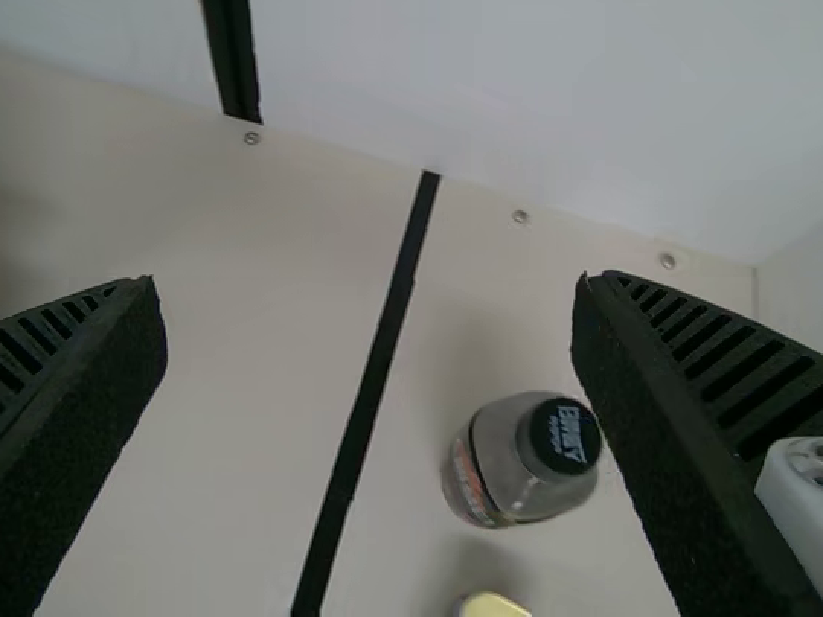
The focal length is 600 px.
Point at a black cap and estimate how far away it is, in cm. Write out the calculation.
Position in the image: (564, 431)
Endpoints: (565, 398), (565, 474)
Size in pixels = 474 − 398 = 76 px
True size ≈ 3.6 cm
Distance = focal length × true size / size in pixels = 600 × 3.6 / 76 = 28.4 cm
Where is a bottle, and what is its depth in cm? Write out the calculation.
Position in the image: (520, 465)
Endpoints: (509, 398), (533, 519)
Size in pixels = √((533 − 509)² + (519 − 398)²) = 123 px
True size ≈ 6.3 cm
Distance = focal length × true size / size in pixels = 600 × 6.3 / 123 = 30.7 cm
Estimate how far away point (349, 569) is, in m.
0.395
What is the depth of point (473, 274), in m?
0.514
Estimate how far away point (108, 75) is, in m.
0.554
